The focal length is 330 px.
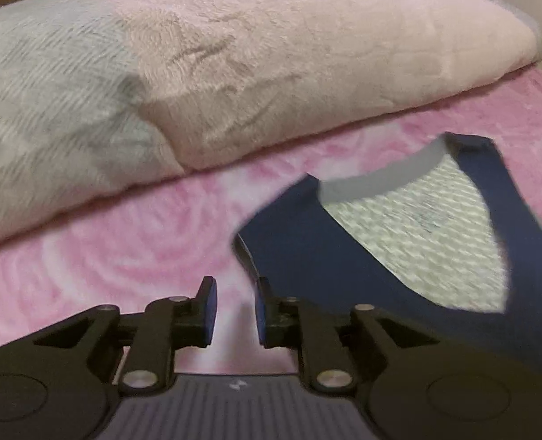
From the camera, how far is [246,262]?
198 mm

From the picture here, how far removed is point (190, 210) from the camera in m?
0.21

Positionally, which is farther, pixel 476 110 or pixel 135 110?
pixel 476 110

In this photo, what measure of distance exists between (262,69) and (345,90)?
0.08 metres

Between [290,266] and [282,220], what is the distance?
0.03 metres

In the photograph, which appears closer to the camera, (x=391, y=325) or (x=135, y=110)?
(x=391, y=325)

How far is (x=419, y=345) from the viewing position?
0.247 feet

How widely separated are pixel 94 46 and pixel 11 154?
80mm

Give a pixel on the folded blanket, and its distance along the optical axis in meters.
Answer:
(288, 35), 0.212 meters

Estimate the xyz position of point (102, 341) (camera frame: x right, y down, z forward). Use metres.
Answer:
(-0.041, 0.031, 0.070)

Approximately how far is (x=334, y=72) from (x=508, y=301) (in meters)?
0.23

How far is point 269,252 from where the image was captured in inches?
7.81

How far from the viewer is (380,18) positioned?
26.5cm

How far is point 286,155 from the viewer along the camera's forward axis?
0.829 feet

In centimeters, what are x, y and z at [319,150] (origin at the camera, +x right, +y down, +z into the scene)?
(4.0, -5.7, 26.4)

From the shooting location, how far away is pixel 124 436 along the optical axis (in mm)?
43

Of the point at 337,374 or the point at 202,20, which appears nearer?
the point at 337,374

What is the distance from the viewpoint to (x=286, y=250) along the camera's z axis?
0.20 m
